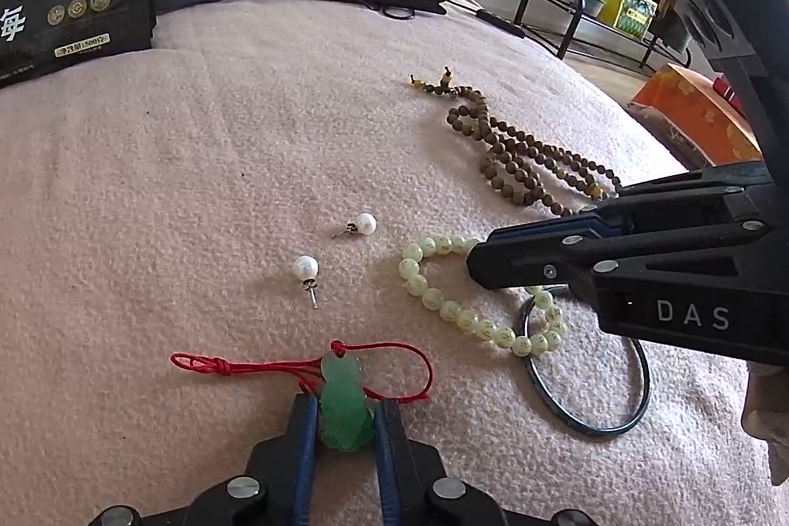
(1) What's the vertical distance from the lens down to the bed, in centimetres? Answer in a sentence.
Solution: The camera is at 11.8 centimetres.
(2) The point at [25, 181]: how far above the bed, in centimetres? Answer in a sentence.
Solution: It's 0.0 centimetres up.
